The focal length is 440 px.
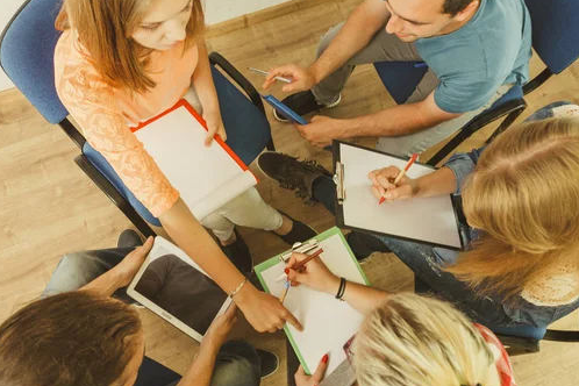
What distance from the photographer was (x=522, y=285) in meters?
1.15

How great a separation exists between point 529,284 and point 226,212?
101 centimetres

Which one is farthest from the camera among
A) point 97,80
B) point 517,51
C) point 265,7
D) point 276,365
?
point 265,7

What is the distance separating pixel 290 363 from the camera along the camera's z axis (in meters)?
1.31

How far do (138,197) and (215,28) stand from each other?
1.42 metres

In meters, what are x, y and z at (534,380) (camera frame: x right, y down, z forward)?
(1.03, 0.79, 1.81)

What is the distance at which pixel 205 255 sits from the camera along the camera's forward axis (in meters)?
1.26

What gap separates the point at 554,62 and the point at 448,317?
3.86 ft

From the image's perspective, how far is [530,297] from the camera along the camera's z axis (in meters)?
1.17

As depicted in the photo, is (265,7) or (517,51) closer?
(517,51)

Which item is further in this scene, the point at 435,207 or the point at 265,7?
the point at 265,7

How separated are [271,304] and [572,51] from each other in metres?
1.30

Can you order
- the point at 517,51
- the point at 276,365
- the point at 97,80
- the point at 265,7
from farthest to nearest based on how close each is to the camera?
the point at 265,7 → the point at 276,365 → the point at 517,51 → the point at 97,80

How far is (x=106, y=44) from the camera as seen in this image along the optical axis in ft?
3.56

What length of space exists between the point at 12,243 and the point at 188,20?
55.1 inches

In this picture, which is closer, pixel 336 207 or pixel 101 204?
pixel 336 207

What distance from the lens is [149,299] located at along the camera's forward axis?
1406 millimetres

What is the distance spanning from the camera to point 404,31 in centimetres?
135

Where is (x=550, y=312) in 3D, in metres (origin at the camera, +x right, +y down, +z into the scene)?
(0.75, 0.34, 1.23)

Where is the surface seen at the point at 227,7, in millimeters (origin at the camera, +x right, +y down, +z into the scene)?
(-306, -918, 2212)

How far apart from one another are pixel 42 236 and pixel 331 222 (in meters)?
1.30

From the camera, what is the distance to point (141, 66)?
1238 millimetres

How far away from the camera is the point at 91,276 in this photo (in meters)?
1.39
